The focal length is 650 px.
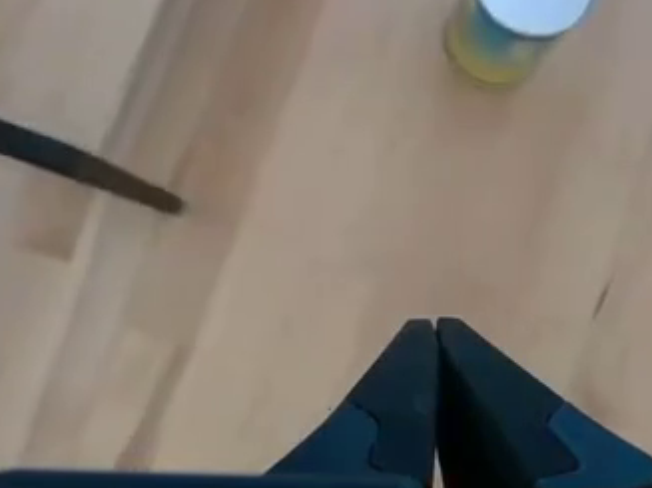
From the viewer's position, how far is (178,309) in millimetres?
420

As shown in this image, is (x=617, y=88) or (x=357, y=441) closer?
(x=357, y=441)

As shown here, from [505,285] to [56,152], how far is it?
0.281 meters

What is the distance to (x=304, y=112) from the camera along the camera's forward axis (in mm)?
427

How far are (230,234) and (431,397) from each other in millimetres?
356

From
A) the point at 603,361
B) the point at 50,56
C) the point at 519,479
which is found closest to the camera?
the point at 519,479

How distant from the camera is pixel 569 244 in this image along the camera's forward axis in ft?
1.370

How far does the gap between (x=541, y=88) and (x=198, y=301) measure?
267 millimetres

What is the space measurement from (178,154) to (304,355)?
15.4 cm

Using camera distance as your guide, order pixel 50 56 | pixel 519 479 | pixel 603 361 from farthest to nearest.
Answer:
pixel 603 361 > pixel 50 56 > pixel 519 479

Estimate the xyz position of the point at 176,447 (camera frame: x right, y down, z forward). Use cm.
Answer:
(-9.3, 12.8, 41.4)

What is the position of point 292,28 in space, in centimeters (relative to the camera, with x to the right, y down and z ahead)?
(-2.2, -14.4, 43.0)

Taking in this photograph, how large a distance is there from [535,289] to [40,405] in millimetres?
324

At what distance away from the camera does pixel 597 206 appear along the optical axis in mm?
419

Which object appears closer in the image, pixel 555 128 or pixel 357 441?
pixel 357 441

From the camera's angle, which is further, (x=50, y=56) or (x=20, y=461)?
(x=20, y=461)

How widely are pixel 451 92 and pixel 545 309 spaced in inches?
6.16

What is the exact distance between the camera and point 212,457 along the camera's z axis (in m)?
0.414

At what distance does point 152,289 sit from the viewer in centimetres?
42.1

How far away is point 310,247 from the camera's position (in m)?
0.421

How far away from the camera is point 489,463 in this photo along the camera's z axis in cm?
7.1

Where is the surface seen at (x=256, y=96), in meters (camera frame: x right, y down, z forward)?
(-0.045, -0.097, 0.428)

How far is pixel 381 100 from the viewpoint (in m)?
0.426
